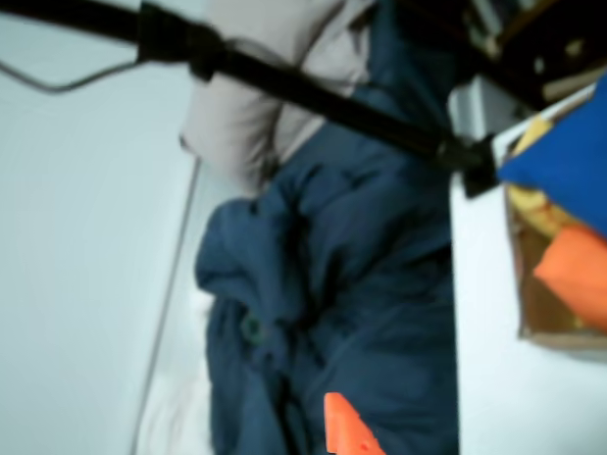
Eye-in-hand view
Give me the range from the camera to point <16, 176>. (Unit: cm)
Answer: 86.2
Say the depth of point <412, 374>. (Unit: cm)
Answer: 40.8
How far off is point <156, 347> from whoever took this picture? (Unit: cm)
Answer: 95.2
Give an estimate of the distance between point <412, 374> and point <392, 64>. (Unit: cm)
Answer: 53.2
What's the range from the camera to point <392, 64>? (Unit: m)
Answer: 0.638
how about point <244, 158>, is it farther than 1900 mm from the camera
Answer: no
